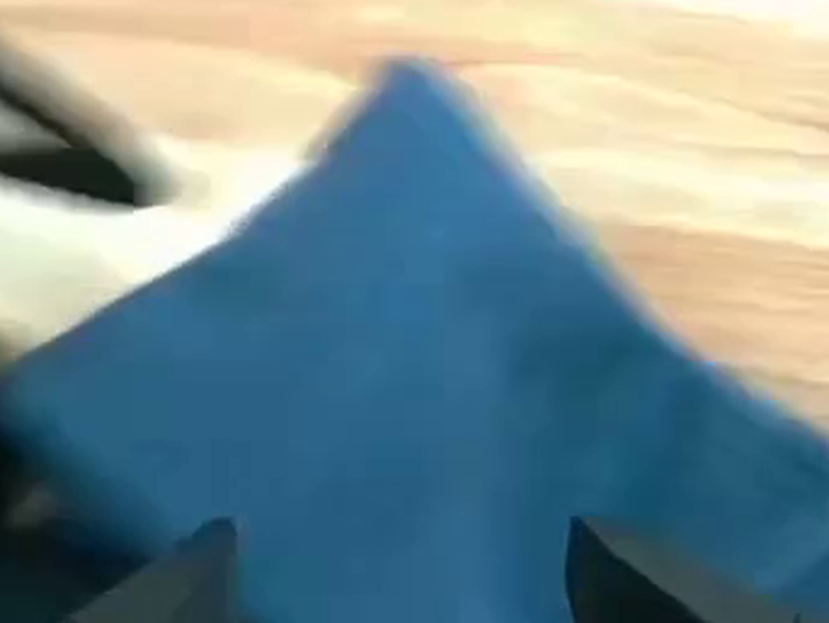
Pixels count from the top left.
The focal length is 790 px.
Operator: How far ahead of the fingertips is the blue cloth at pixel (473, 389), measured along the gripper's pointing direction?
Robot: 2 inches
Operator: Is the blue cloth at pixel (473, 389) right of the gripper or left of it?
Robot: right
